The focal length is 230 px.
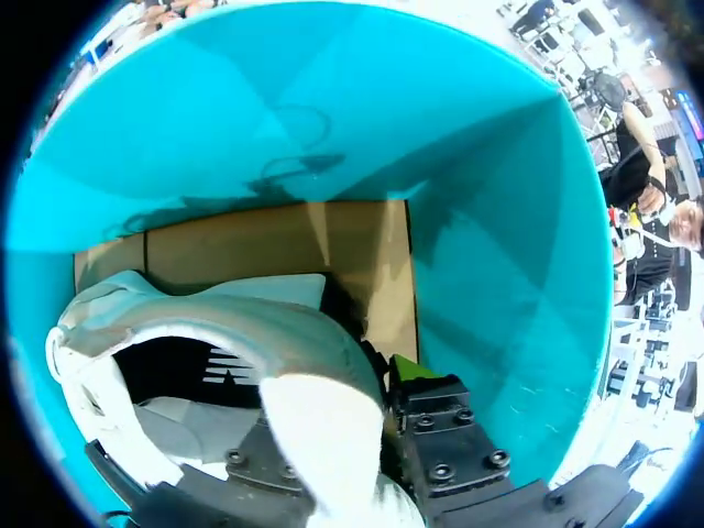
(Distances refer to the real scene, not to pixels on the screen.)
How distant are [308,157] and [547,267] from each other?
102mm

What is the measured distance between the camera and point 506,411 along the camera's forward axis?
0.079 m

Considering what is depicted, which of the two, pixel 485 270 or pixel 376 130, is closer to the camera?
pixel 376 130

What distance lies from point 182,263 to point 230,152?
106 millimetres

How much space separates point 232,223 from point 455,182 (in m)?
0.141

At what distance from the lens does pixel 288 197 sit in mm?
131

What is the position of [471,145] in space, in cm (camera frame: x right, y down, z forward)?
(4.6, -5.6, 8.5)

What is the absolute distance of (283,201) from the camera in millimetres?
138

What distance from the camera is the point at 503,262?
8.3 cm

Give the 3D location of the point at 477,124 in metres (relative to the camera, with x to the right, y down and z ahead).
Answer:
(0.042, -0.056, 0.068)

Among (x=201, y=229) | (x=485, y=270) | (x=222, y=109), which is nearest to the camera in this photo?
(x=222, y=109)

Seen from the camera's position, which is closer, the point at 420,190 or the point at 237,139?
the point at 237,139

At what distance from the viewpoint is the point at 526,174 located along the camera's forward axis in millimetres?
64

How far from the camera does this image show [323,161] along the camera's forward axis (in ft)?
0.307

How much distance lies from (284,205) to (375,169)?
0.230 ft

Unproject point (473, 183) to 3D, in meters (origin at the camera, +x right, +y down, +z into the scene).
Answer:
(0.049, -0.040, 0.094)

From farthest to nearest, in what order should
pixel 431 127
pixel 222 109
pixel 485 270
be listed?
pixel 485 270, pixel 431 127, pixel 222 109

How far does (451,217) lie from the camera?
11.5 centimetres

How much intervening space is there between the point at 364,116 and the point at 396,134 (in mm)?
18

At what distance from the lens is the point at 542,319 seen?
0.065m

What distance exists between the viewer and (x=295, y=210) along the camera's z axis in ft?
0.482

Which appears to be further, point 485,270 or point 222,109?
point 485,270

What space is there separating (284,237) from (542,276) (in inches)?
5.68
